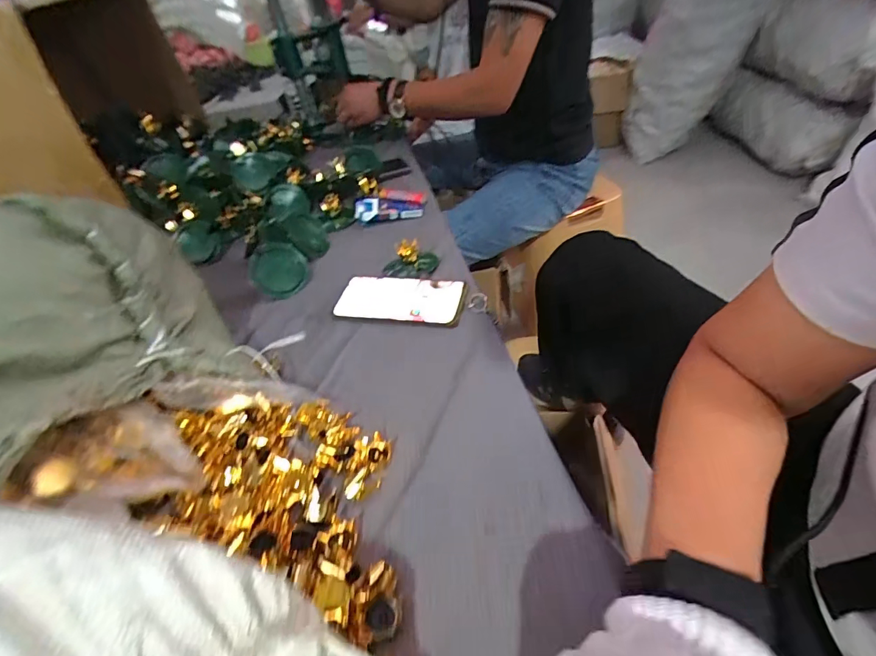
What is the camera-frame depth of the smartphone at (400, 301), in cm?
54.5
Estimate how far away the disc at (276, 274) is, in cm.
59.6
